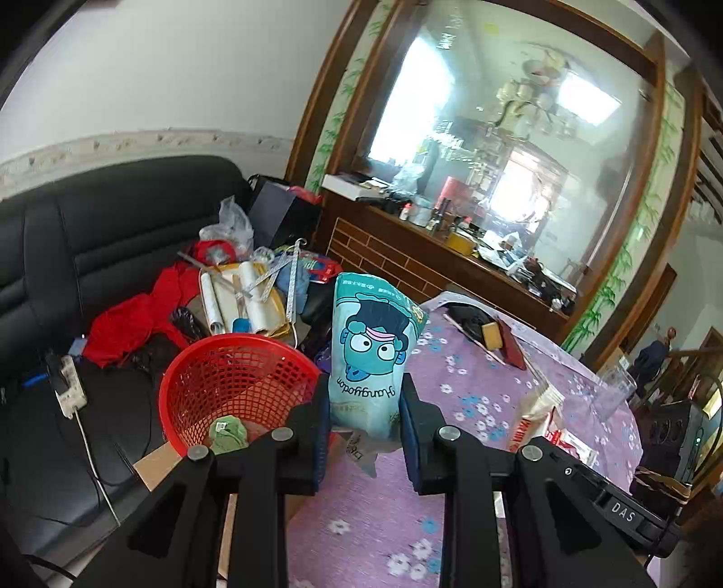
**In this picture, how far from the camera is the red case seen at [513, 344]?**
around 63.8 cm

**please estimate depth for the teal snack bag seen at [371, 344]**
around 10.3 cm

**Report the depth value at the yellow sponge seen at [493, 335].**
around 60.0 cm

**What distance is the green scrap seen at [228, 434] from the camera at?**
around 35.4 cm

